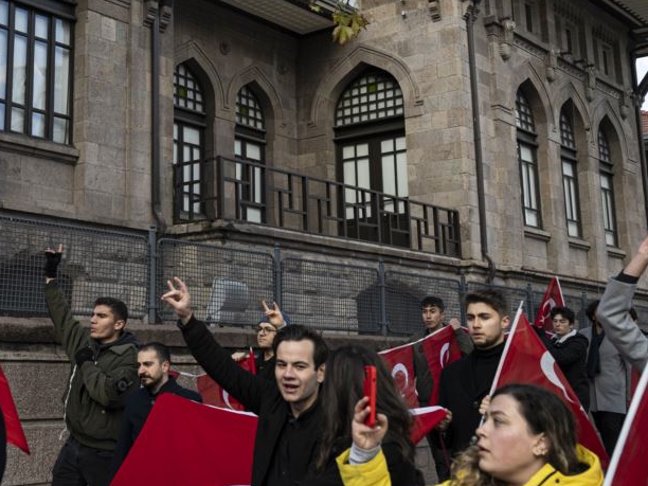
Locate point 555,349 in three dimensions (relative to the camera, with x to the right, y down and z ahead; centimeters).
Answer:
(212, 99, 830)

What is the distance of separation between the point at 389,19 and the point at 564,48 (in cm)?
602

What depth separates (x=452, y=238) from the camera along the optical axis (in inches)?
771

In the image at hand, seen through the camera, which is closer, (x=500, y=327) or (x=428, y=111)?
(x=500, y=327)

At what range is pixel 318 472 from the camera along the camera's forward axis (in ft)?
10.5

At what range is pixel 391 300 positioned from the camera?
13.6 m

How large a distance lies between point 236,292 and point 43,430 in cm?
361

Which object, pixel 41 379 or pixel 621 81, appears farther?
pixel 621 81

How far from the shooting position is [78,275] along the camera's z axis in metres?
8.92

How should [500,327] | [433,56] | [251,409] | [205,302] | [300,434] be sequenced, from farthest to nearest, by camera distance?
[433,56], [205,302], [500,327], [251,409], [300,434]

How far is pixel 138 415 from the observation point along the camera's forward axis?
5.45 m

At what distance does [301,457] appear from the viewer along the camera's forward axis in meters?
3.36

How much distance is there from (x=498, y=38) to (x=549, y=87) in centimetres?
302

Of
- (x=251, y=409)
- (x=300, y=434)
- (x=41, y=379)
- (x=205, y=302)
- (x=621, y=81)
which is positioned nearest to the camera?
(x=300, y=434)

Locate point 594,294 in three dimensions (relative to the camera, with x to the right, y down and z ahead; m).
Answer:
(6.98, 1.35, 23.52)

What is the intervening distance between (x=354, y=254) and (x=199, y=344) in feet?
38.7

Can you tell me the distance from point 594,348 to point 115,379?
5.30 metres

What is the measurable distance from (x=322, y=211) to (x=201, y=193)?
3.95 metres

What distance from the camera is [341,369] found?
3.33m

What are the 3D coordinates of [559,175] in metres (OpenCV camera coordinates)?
(6.11, -1.77, 23.54)

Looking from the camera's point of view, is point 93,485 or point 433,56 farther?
point 433,56

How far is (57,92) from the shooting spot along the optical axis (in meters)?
13.6

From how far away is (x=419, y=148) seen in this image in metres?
20.3
